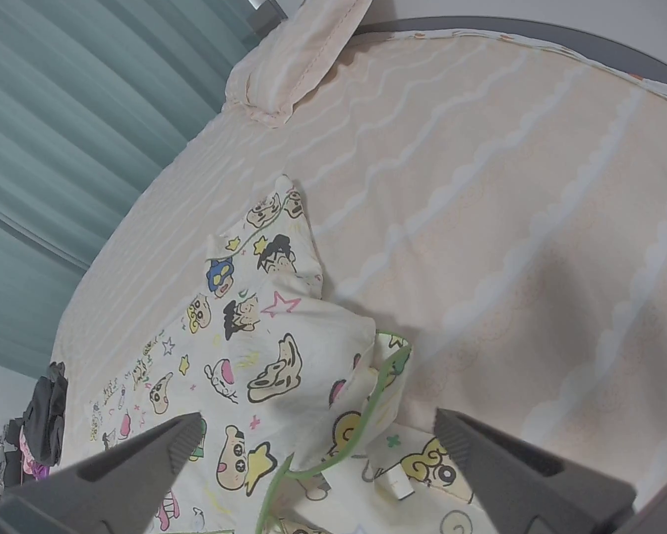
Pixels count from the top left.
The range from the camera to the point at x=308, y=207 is 11 in.
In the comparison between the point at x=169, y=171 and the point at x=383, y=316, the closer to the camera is the point at x=383, y=316.
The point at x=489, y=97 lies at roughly 9 in from the camera.
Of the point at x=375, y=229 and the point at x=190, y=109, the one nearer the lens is the point at x=375, y=229.
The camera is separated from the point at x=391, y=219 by 8 in.
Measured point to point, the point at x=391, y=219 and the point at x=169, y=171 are 38 in apart.
